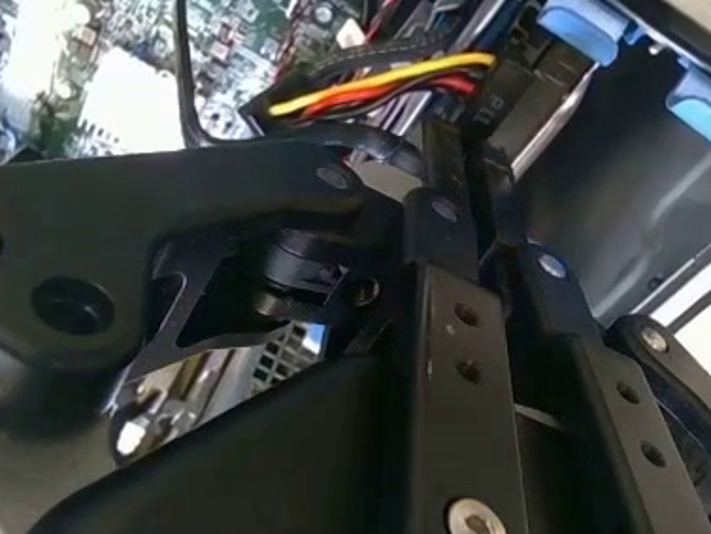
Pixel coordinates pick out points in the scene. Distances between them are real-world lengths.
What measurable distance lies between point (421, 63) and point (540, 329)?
0.069 meters

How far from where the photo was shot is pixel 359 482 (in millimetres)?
77

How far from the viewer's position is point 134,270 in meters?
0.082

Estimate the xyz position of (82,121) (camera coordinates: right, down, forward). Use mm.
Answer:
(-123, -66, 345)

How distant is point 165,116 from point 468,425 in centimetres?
28.4

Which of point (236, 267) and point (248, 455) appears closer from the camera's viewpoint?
point (248, 455)

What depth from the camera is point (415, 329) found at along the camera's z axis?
90 mm

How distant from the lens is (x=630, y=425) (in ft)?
0.288

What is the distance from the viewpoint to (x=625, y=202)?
0.673 feet

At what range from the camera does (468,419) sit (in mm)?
79

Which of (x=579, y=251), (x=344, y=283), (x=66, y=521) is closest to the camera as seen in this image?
(x=66, y=521)

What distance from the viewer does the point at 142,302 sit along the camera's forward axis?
0.261 feet

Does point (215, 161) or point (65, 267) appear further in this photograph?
point (215, 161)

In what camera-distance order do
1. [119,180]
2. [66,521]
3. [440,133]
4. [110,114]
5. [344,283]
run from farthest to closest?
[110,114] > [440,133] > [344,283] > [119,180] > [66,521]

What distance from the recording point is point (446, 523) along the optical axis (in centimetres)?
6.7

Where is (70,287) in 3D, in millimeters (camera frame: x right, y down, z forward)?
(-28, 2, 79)

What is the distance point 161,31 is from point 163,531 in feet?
0.926

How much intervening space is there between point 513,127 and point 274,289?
0.223 ft

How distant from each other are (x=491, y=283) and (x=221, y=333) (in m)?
0.043

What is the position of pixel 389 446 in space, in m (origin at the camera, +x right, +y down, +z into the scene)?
(0.004, 0.018, 0.079)

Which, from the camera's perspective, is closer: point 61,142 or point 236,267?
point 236,267

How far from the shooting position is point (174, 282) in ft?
0.322
